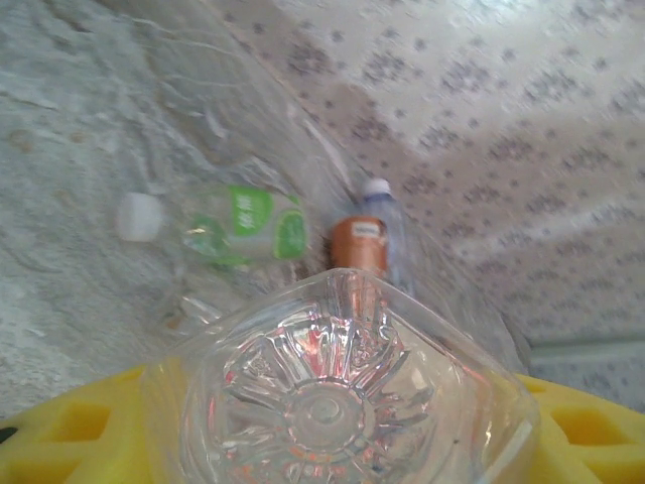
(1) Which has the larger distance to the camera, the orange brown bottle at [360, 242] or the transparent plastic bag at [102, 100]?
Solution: orange brown bottle
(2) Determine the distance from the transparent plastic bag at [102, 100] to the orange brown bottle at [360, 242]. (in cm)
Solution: 25.0
